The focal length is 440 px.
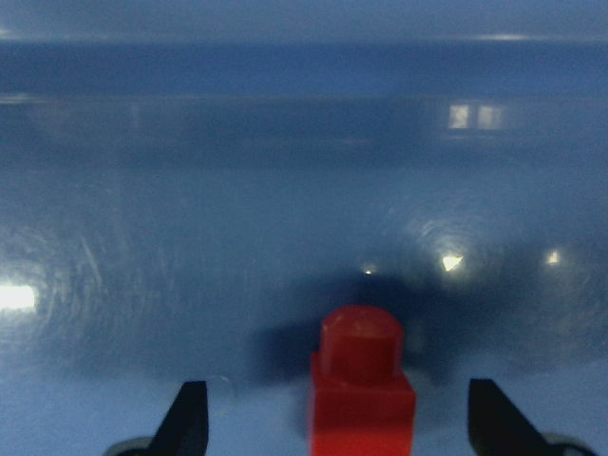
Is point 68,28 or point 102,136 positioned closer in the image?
point 68,28

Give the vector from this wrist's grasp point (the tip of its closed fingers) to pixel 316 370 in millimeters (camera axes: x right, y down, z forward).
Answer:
(-9, -9, -10)

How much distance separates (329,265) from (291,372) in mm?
44

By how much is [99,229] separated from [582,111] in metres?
0.179

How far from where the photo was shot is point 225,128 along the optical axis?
15.4cm

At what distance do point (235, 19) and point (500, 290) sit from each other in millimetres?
131

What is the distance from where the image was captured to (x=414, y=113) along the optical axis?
0.155 meters

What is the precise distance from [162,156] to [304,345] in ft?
0.283

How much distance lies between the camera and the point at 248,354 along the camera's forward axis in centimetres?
16.6

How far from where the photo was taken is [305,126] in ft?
0.508

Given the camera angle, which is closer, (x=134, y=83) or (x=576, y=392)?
(x=134, y=83)

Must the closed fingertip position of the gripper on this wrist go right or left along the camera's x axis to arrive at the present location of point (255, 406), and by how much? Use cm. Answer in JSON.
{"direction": "left", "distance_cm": 3.2}

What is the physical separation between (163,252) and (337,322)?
6.7cm

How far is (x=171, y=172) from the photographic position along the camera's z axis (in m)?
0.156

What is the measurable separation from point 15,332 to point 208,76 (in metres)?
0.117

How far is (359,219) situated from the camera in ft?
0.527

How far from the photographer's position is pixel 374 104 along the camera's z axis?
0.154m

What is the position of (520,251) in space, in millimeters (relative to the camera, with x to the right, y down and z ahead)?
(79, 9, 164)

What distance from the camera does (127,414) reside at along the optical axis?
0.548 ft

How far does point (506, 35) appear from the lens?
129mm

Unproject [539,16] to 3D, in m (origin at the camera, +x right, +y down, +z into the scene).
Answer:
(0.066, -0.060, 0.125)

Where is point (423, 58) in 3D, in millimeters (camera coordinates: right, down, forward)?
(36, -53, 137)

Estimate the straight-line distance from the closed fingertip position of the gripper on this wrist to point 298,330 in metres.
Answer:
0.026
